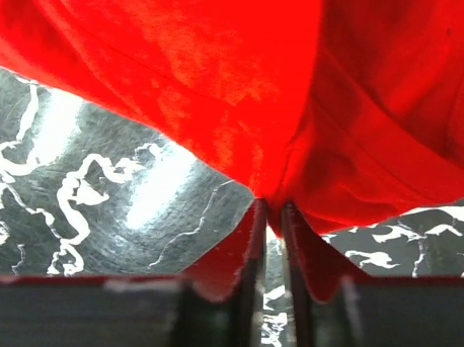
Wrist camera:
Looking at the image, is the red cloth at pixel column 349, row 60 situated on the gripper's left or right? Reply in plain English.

For alignment with the red cloth at pixel column 349, row 60, the direction of travel is right.

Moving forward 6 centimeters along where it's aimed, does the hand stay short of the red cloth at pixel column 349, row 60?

no

